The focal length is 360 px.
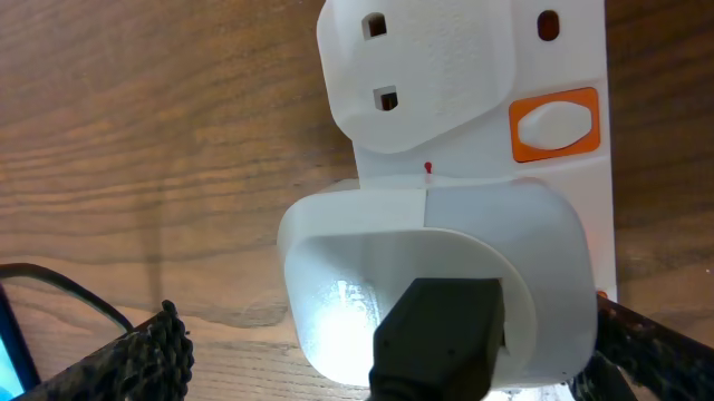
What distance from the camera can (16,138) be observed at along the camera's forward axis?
198mm

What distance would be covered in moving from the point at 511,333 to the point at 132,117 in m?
0.175

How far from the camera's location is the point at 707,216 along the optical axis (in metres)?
0.101

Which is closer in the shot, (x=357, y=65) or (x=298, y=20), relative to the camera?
(x=357, y=65)

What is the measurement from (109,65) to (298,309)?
0.151 metres

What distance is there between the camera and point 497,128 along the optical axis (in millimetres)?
89

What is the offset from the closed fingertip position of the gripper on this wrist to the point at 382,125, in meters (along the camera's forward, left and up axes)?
(0.002, -0.008, 0.054)

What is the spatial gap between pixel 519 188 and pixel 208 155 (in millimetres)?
128

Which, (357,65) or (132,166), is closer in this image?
(357,65)

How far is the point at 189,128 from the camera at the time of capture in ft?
0.510

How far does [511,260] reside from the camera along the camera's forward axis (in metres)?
0.065

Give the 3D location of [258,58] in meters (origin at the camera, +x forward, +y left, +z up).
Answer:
(0.136, 0.036, 0.053)

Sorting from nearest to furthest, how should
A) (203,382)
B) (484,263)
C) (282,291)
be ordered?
(484,263) < (282,291) < (203,382)

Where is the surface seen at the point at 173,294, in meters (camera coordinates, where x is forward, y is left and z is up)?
(0.185, 0.093, -0.049)

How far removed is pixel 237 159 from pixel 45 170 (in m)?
0.129

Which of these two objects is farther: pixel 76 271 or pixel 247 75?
pixel 76 271

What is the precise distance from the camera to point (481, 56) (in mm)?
84

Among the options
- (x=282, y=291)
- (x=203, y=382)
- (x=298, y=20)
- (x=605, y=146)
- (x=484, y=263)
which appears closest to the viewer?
(x=484, y=263)

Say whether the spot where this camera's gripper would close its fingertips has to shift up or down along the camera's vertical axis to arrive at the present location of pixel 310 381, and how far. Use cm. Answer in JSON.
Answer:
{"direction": "down", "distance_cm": 5.1}

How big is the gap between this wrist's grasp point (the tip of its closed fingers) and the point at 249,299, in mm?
89

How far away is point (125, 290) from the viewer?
0.198 meters

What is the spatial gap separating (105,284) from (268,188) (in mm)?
130

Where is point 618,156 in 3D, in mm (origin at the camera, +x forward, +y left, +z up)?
(104, -77, 12)

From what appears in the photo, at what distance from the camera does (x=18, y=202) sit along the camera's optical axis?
212 millimetres

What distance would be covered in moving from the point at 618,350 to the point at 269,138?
12.4cm

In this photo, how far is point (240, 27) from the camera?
13.6 centimetres

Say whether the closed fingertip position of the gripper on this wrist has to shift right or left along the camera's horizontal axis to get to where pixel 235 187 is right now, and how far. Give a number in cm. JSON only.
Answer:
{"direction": "left", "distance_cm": 5.0}
